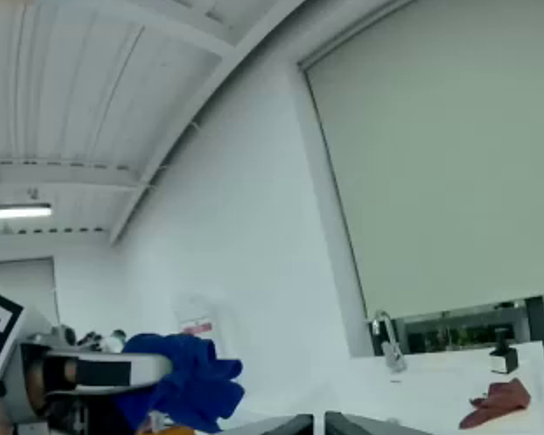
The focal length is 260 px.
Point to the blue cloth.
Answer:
(182,379)

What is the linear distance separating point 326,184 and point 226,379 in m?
1.256

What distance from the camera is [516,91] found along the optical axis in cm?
78.0

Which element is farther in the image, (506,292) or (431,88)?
(431,88)

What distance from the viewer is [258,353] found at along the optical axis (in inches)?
58.94

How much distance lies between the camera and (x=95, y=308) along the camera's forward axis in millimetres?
3780

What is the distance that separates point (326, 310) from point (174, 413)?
108.0cm

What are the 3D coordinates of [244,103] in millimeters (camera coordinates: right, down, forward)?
(-199, -779, 1842)

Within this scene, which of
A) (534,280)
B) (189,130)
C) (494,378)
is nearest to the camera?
(494,378)

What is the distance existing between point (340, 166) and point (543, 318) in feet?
3.853

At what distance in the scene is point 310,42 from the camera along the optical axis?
5.030ft

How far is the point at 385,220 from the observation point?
45.76 inches

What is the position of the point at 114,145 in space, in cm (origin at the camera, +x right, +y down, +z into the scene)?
(-160.1, -78.0, 263.8)

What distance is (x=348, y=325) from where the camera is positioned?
3.559 ft

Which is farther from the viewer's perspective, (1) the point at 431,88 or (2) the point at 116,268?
(2) the point at 116,268

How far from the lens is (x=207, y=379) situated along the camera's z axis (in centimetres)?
18.1

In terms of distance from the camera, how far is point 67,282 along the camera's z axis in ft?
12.331

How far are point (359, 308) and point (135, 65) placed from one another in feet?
7.180
